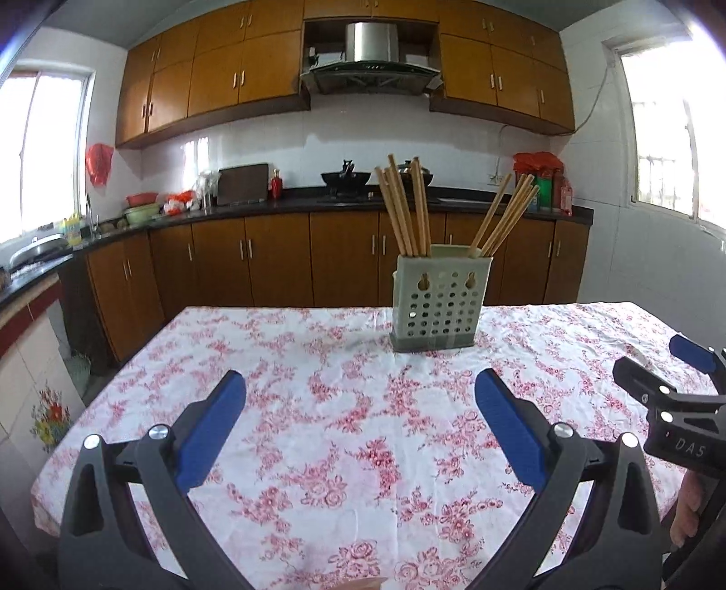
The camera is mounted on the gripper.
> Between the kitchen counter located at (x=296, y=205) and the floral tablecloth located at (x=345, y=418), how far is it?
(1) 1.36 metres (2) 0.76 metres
(1)
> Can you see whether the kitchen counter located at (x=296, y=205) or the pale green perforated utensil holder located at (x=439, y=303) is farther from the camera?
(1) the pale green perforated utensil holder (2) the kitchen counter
(2)
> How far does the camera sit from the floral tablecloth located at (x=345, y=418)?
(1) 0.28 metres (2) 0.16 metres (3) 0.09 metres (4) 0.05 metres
(1)
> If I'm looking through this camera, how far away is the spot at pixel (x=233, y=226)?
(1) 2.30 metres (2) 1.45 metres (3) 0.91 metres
(2)
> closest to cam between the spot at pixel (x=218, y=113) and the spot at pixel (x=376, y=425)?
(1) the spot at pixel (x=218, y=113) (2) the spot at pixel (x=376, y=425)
(2)
